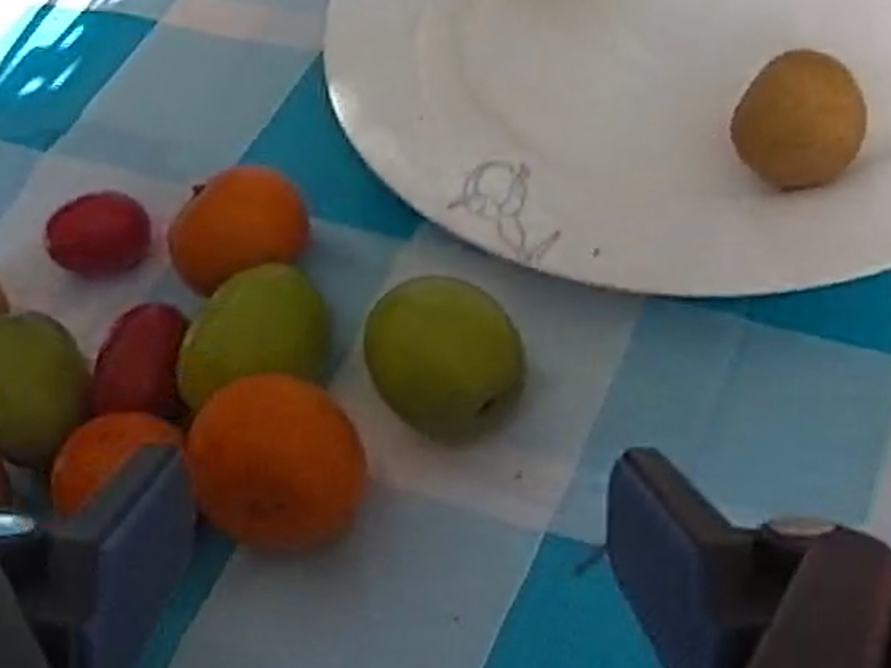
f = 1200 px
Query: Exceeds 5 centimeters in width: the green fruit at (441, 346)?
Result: Nope.
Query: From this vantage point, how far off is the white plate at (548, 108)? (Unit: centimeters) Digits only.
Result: 28.4
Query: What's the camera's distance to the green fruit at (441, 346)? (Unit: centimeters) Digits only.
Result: 22.1
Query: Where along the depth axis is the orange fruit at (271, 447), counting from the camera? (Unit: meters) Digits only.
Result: 0.210
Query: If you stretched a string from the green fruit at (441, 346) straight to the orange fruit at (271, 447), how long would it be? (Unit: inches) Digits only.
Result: 1.4
